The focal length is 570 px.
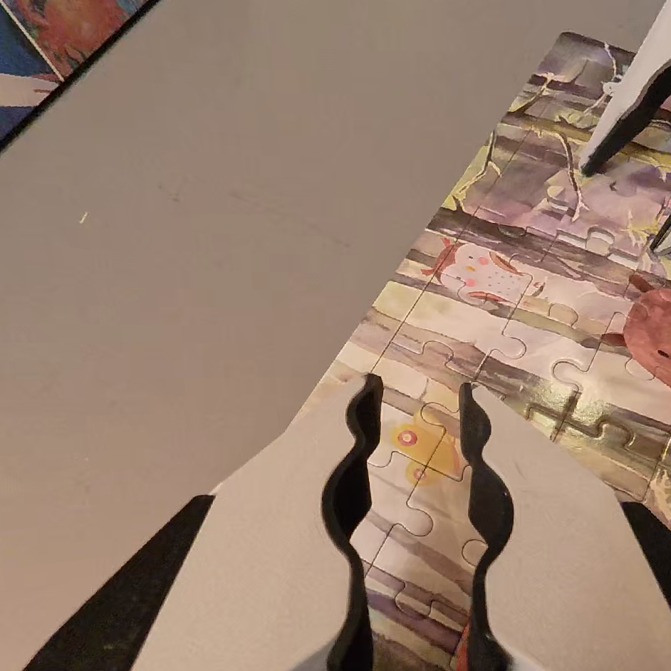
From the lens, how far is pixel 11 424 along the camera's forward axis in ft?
0.64

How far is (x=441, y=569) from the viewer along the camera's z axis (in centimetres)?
15.0

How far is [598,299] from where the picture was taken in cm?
19.6

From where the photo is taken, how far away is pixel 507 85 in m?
0.26

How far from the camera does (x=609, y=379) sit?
177 mm

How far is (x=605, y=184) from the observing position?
8.87 inches

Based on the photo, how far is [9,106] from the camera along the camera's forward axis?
26.6cm

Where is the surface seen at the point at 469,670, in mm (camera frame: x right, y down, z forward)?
(33, 84, 127)

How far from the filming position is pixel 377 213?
0.23 m

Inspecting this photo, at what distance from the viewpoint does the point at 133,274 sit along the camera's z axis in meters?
0.22
